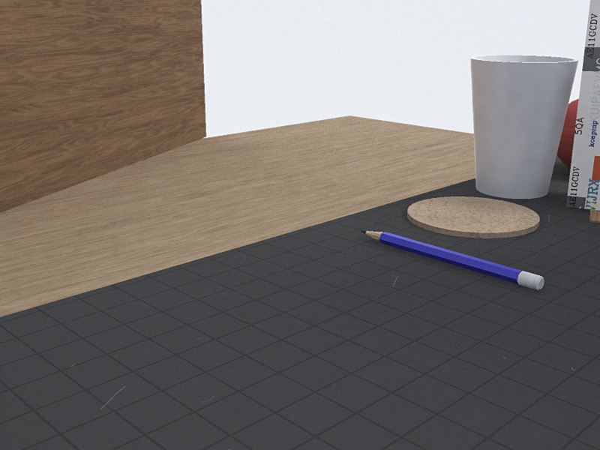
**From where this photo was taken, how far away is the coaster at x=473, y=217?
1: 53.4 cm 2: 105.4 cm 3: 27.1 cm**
1: 53.4 cm

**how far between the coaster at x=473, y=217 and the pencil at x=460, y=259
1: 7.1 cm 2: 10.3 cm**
2: 10.3 cm

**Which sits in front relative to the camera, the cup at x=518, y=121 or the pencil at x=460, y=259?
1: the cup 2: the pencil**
2: the pencil

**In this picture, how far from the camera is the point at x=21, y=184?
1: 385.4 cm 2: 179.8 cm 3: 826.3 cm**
1: 385.4 cm

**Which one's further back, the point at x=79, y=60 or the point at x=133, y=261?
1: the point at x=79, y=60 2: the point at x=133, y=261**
1: the point at x=79, y=60

